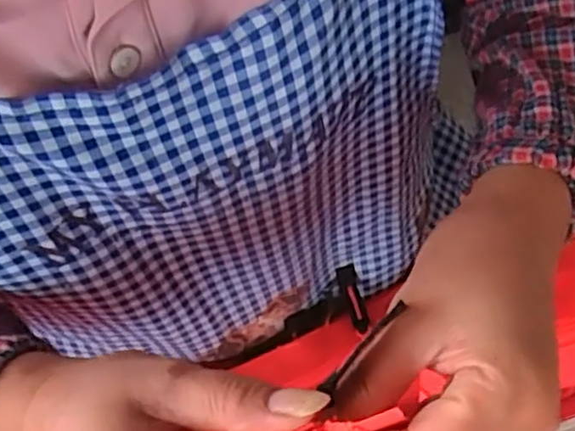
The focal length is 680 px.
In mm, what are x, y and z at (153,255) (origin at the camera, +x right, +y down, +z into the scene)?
(-68, 20, 344)

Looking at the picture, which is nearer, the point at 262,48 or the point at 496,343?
the point at 496,343

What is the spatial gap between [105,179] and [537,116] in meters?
0.186

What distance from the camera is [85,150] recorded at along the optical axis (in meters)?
0.265

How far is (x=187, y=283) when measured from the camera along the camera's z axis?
37.5 cm

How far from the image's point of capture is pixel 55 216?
29.3 cm

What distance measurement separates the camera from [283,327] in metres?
0.459

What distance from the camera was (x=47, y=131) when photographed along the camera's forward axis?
25.5cm

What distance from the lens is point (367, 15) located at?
28.5cm

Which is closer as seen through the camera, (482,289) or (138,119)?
(482,289)

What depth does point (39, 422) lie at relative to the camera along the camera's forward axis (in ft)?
0.885

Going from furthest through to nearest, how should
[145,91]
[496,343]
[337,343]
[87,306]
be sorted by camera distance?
[337,343] → [87,306] → [145,91] → [496,343]

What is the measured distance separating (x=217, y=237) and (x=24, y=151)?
12.1 cm

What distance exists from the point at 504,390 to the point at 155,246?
19.0 centimetres

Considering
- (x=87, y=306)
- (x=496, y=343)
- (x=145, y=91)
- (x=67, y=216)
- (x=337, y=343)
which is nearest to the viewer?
(x=496, y=343)

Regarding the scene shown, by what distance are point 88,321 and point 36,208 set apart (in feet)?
0.338

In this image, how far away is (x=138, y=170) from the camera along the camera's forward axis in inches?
11.03

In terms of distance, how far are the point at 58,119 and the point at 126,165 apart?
0.112ft

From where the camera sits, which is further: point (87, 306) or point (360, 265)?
point (360, 265)

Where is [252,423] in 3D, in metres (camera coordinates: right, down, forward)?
(-0.012, 0.069, 0.225)

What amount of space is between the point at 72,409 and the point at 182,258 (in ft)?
0.385

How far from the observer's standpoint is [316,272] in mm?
439

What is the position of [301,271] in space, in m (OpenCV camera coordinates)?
(0.009, 0.035, 0.423)
